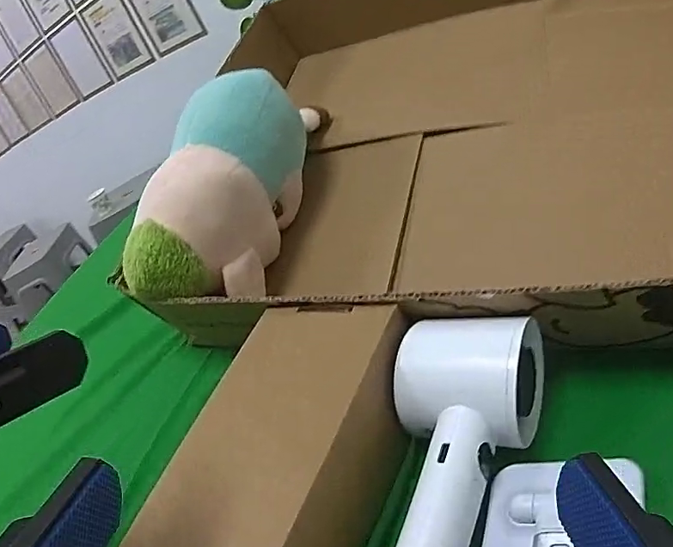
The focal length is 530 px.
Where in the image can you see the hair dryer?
(449, 466)

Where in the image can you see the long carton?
(242,535)

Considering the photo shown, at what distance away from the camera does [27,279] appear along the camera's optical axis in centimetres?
211.9

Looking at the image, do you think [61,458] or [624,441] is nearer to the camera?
[624,441]

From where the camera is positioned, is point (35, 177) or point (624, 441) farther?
point (35, 177)

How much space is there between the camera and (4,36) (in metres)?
2.002

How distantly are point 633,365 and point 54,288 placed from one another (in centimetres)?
235.9

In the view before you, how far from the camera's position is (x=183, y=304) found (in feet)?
1.090

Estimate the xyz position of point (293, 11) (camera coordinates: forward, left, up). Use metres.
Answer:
(0.558, 0.049, 0.302)

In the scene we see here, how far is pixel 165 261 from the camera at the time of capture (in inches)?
13.26

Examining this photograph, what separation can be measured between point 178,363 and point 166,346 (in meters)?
0.034

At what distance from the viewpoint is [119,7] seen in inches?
66.44

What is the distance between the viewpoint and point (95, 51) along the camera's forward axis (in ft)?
6.150

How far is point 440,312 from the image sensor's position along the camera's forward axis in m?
0.241

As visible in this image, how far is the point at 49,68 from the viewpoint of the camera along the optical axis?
80.25 inches

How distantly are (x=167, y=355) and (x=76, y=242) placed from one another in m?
2.139

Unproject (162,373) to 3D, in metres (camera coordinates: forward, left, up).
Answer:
(0.384, 0.133, -0.075)

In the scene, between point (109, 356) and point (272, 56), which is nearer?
point (109, 356)

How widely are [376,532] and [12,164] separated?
3202mm
